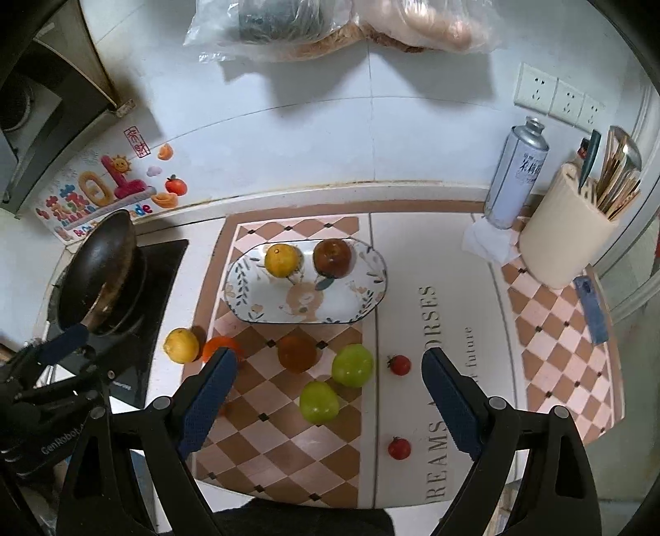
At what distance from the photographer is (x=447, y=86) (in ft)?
0.955

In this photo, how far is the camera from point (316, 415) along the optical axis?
29.4 cm

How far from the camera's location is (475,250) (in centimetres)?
42.6

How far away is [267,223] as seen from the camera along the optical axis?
0.535 metres

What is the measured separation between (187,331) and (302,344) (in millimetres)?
208

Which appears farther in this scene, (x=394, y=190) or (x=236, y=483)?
(x=394, y=190)

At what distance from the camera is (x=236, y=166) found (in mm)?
459

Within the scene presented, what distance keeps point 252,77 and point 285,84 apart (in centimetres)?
5.7

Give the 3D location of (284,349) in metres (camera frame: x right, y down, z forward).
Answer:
(-0.061, 0.095, 0.338)

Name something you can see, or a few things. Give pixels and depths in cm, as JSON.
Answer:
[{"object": "oval floral-print ceramic plate", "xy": [256, 305], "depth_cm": 42.7}, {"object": "black stove", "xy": [161, 280], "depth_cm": 49.6}, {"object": "yellow lemon-like fruit", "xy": [181, 345], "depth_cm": 35.8}, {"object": "dark red-brown apple", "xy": [332, 258], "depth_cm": 39.3}, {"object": "yellow citrus", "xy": [281, 259], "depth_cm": 40.8}, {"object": "checkered brown-and-cream mat", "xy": [285, 445], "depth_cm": 31.2}]

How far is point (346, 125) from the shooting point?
384 millimetres

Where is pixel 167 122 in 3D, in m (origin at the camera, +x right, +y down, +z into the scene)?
(-0.308, -0.301, 0.344)

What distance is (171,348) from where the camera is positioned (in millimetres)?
351

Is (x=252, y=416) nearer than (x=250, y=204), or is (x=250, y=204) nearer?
(x=252, y=416)

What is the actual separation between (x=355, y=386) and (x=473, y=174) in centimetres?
47.5

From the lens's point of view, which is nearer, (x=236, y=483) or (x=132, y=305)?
(x=236, y=483)

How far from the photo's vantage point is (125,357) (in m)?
0.406

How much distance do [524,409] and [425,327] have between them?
230mm
